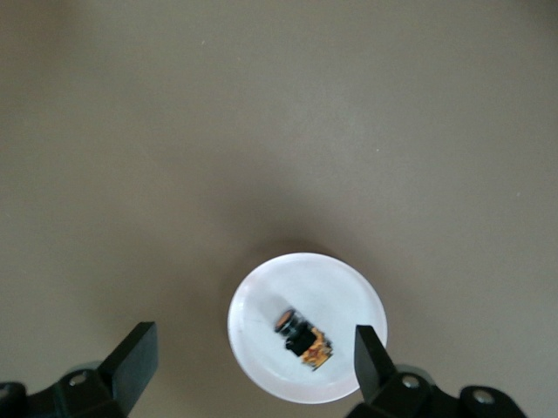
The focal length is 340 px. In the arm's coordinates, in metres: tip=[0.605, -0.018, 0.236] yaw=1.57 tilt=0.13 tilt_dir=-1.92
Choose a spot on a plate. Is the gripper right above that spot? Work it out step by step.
Plate: pixel (312, 283)
Going straight down, the gripper lands at: (295, 245)
Error right in the image ≈ 0.020 m
Error up in the image ≈ -0.045 m
Image right, in the arm's axes = (cos(yaw), sin(yaw)) = (cos(1.57), sin(1.57)) = (0.001, 1.000)
Image up, in the arm's axes = (-sin(yaw), cos(yaw)) = (-1.000, 0.001)
Move = error right * image right + error up * image up = 0.020 * (0.001, 1.000) + (-0.045) * (-1.000, 0.001) = (0.045, 0.020) m
New position = tip + move = (0.605, -0.018) + (0.045, 0.020) = (0.650, 0.002) m
Length of the move = sqrt(0.045^2 + 0.020^2) = 0.049 m
Lined up (within 0.02 m)? 0.049 >= 0.02, so no
